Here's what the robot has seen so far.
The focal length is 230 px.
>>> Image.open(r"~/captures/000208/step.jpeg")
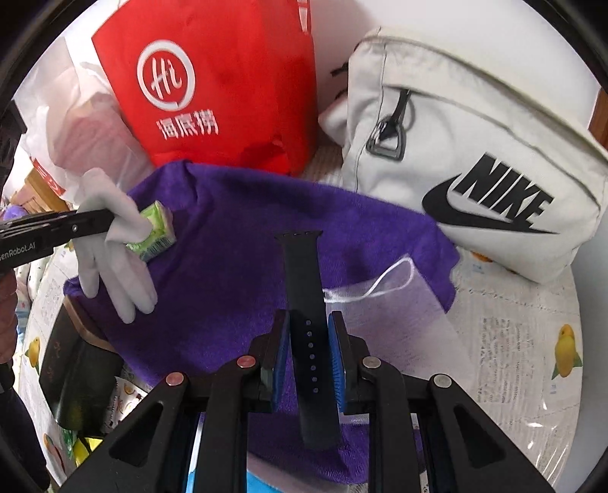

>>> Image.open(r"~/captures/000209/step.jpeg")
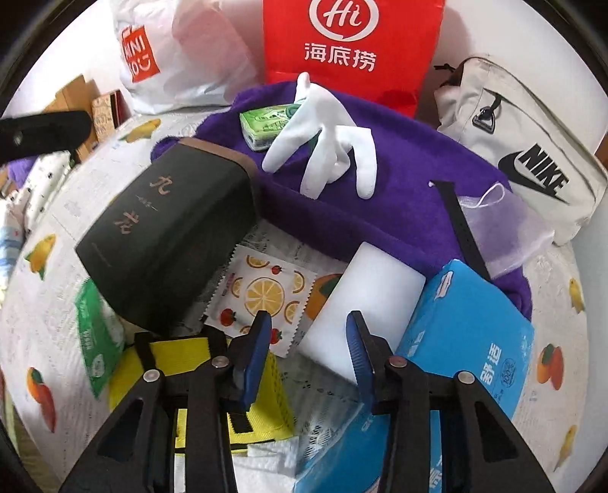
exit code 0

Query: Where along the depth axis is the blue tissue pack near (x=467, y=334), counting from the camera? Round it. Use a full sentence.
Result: The blue tissue pack near (x=467, y=334) has a depth from the camera of 9 centimeters.
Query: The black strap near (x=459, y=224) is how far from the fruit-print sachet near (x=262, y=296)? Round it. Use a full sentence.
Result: The black strap near (x=459, y=224) lies at a distance from the fruit-print sachet near (x=262, y=296) of about 19 centimeters.
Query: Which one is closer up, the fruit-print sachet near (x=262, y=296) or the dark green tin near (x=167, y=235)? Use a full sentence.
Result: The fruit-print sachet near (x=262, y=296) and the dark green tin near (x=167, y=235) differ in depth, and the closer of them is the dark green tin.
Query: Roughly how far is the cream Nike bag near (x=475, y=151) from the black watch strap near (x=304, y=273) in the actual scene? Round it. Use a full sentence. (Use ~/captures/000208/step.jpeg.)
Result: The black watch strap near (x=304, y=273) lies at a distance from the cream Nike bag near (x=475, y=151) of about 16 centimeters.
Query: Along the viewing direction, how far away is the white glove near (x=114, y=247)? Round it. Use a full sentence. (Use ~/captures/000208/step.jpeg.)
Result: The range from the camera to the white glove near (x=114, y=247) is 13 centimeters.
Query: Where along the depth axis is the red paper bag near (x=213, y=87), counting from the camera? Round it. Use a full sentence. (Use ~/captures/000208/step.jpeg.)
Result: In camera coordinates, the red paper bag near (x=213, y=87) has a depth of 15 centimeters.
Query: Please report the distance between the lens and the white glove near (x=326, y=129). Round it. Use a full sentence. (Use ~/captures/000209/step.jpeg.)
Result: Looking through the camera, the white glove near (x=326, y=129) is about 18 centimeters away.
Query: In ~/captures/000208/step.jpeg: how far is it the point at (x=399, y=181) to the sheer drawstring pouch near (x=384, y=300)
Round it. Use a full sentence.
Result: The distance of the point at (x=399, y=181) from the sheer drawstring pouch near (x=384, y=300) is about 10 centimeters.
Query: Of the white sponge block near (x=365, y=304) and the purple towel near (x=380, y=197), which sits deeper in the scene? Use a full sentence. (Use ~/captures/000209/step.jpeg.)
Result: When the white sponge block near (x=365, y=304) and the purple towel near (x=380, y=197) are compared by camera distance, the farther is the purple towel.
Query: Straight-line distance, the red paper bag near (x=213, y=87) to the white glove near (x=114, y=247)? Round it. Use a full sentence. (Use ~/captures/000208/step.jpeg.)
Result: Between the red paper bag near (x=213, y=87) and the white glove near (x=114, y=247), the distance is 16 centimeters.
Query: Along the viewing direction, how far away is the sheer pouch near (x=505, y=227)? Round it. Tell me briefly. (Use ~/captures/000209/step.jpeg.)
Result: The sheer pouch near (x=505, y=227) sits 17 centimeters from the camera.
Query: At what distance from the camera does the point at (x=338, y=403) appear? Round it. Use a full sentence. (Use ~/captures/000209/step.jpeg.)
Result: Judging by eye, the point at (x=338, y=403) is 13 centimeters from the camera.
